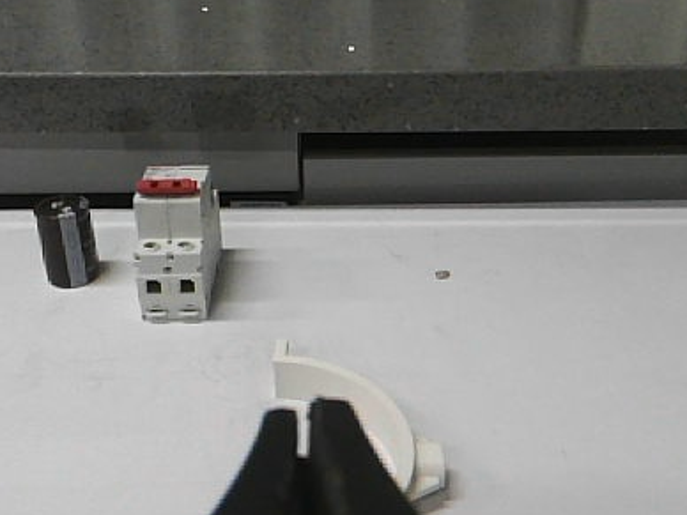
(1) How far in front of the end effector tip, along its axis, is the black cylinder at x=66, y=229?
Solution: About 352 mm
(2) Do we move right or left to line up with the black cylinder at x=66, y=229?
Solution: Left
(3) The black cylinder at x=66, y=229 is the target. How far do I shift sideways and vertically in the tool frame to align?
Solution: 137 mm left; 95 mm down
